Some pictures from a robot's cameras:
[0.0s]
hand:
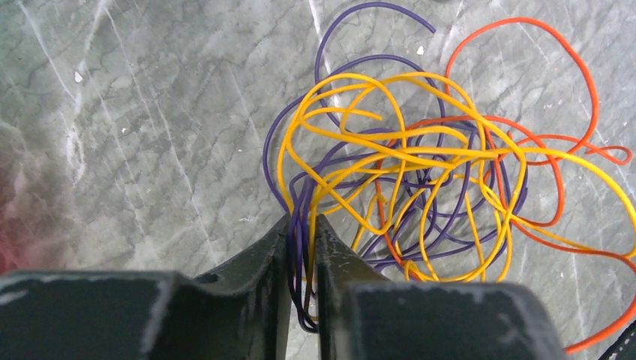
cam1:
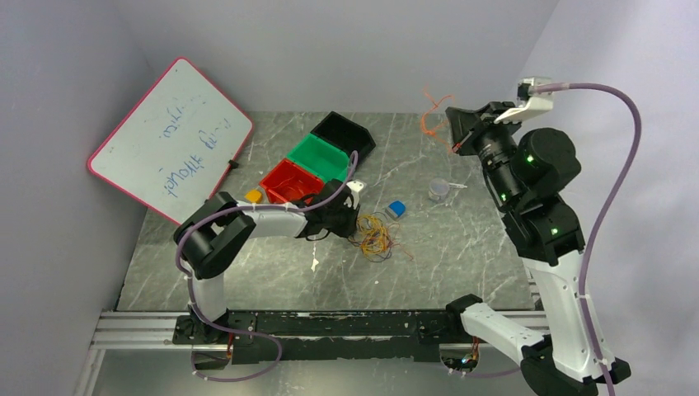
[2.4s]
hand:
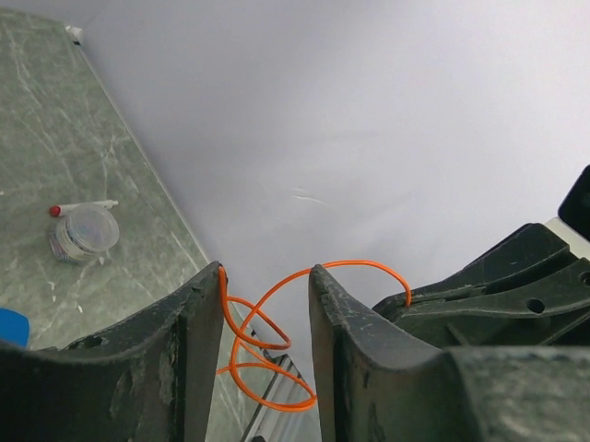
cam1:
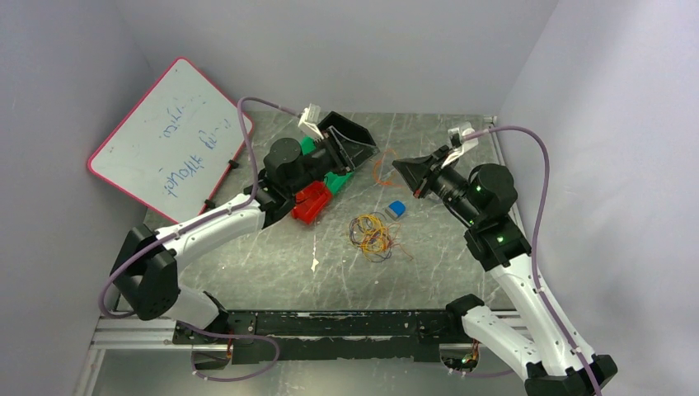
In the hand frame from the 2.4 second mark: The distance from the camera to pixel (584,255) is 21.9 cm.
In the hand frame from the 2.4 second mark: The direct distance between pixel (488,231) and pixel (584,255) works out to 41.8 cm.
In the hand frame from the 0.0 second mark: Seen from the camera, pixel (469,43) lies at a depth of 16.5 cm.
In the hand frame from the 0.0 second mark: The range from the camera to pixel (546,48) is 17.9 cm.
